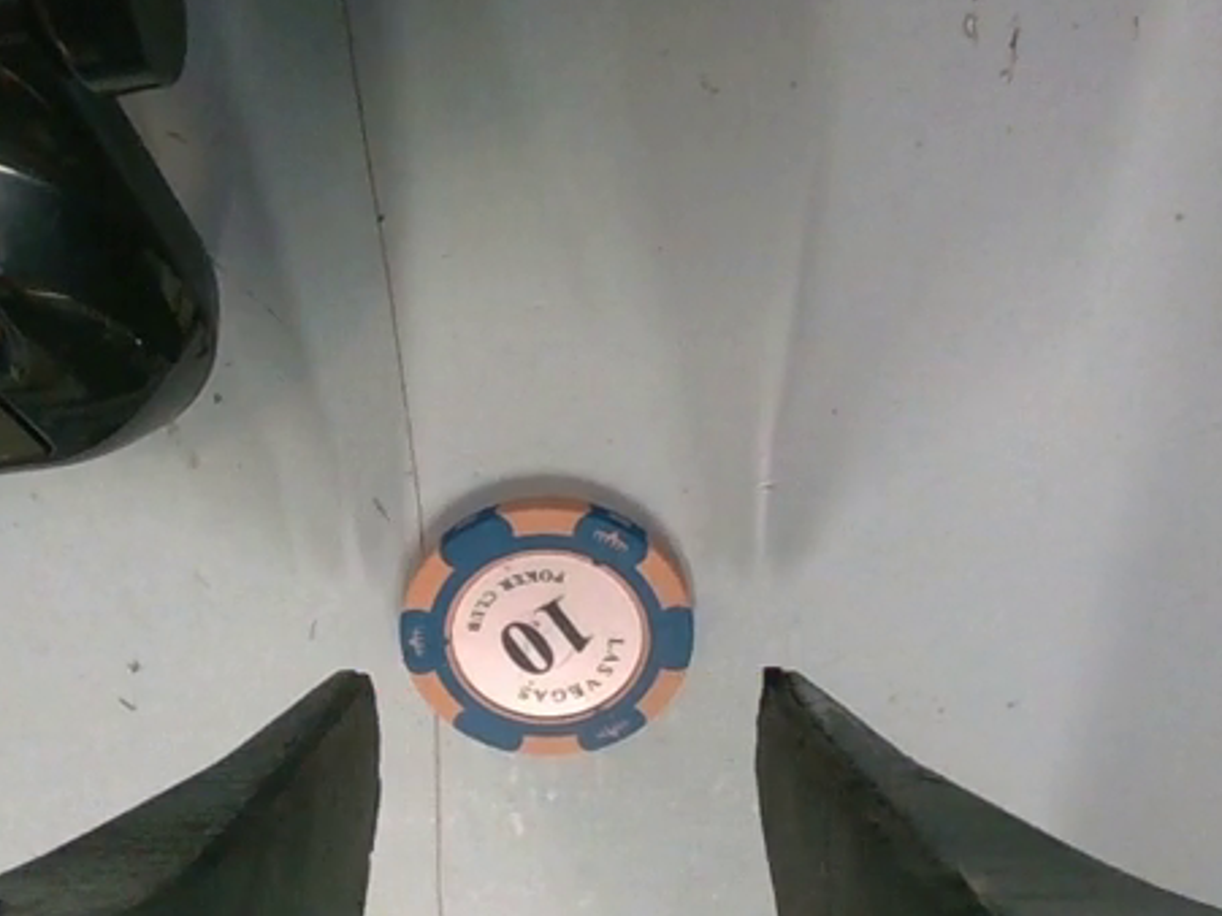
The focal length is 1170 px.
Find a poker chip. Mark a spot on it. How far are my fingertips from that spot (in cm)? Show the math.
Where the fingertips would meet: pixel (566, 697), depth ≈ 14.9 cm
Poker chip: pixel (548, 619), depth ≈ 16.0 cm
Ahead = object depth - fingertip depth = 16.0 - 14.9 = 1.1 cm
Right of the fingertips ≈ -0.2 cm
Down from the fingertips ≈ -0.9 cm
Total distance = √(ahead² + right² + down²) = √(1.1² + (-0.2)² + (-0.9)²) = 1.4 cm
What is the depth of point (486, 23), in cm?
12.6
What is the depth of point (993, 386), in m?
0.145
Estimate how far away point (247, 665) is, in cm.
16.5
